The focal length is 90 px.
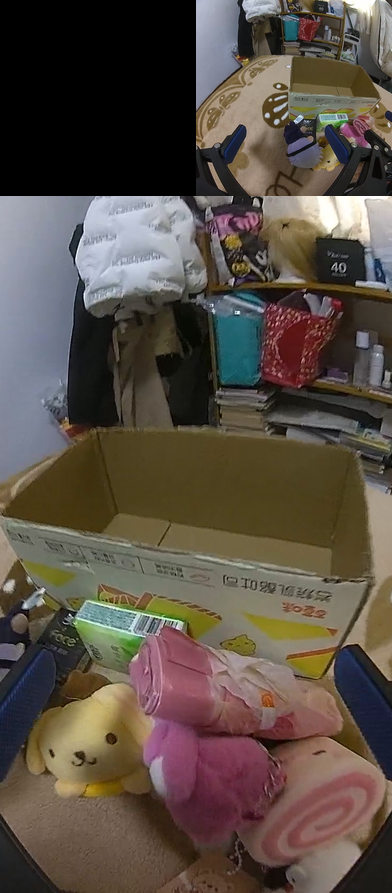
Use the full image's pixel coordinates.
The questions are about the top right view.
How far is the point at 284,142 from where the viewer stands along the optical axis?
208 millimetres

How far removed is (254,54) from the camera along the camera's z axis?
38.14 inches

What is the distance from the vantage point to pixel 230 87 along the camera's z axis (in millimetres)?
343

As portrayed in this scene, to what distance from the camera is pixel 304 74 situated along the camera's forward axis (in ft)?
0.97

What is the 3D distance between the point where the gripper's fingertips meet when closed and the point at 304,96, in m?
0.06

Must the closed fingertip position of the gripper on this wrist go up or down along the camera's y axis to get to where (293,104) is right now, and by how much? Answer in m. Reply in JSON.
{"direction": "up", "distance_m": 0.022}

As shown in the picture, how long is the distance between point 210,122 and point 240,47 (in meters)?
0.95

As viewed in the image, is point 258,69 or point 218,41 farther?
point 218,41

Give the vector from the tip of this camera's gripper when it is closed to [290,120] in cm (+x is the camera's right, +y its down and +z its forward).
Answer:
(0.4, 2.5, 11.7)

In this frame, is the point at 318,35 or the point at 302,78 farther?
the point at 318,35

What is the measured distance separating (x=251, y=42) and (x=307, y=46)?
0.66 meters

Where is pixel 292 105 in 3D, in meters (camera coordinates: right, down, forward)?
(-0.004, 0.015, 0.187)

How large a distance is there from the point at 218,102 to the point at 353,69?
0.52 meters

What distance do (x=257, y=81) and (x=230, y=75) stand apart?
0.99 metres

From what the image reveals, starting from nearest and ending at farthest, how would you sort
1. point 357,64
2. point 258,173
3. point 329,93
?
1. point 258,173
2. point 329,93
3. point 357,64

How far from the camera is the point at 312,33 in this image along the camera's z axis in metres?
0.77

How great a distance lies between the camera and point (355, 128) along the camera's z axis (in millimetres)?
154

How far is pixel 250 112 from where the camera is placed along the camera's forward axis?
25.4 cm

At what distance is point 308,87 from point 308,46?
90.5cm

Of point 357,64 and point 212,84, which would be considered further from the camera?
point 357,64

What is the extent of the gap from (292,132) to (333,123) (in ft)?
0.31

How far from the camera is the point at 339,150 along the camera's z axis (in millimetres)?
71

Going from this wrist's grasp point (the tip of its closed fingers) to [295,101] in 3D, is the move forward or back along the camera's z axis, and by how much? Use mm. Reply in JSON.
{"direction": "forward", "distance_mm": 45}

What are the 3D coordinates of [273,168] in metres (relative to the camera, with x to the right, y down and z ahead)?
(-0.042, 0.160, 0.162)

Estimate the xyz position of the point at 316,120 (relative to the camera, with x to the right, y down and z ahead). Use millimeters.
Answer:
(56, 55, 222)

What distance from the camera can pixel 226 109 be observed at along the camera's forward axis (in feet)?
0.84

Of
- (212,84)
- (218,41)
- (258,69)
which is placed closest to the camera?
(258,69)
